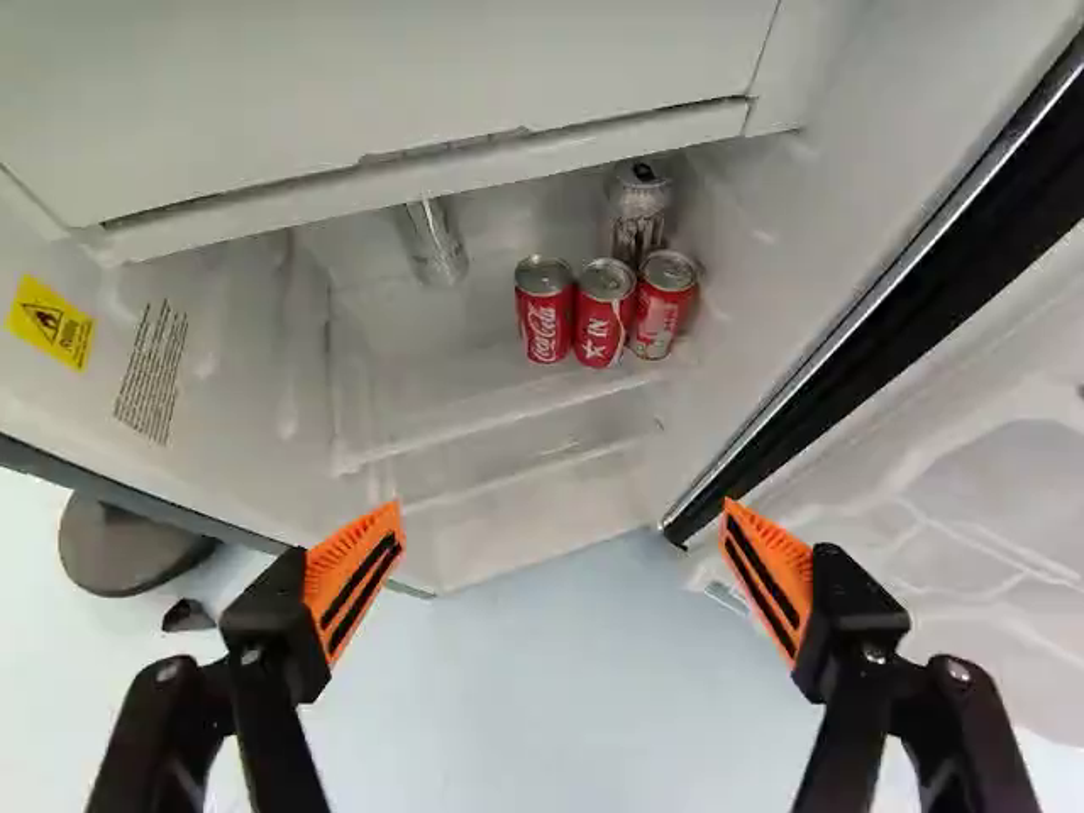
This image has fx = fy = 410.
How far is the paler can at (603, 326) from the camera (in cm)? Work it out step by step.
True size ≈ 10.2 cm
Edge pixels: (601, 367), (608, 257)
Size in the image = sqrt((608 - 601)^2 + (367 - 257)^2) = 110 px
Depth = focal length * true size / size in the image = 410 * 10.2 / 110 = 38.0 cm
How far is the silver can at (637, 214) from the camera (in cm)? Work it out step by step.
True size ≈ 5.0 cm
Edge pixels: (610, 214), (666, 214)
Size in the image = 666 - 610 = 56 px
Depth = focal length * true size / size in the image = 410 * 5.0 / 56 = 36.6 cm
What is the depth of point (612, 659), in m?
0.642
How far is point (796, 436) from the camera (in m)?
0.355
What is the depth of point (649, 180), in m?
0.351
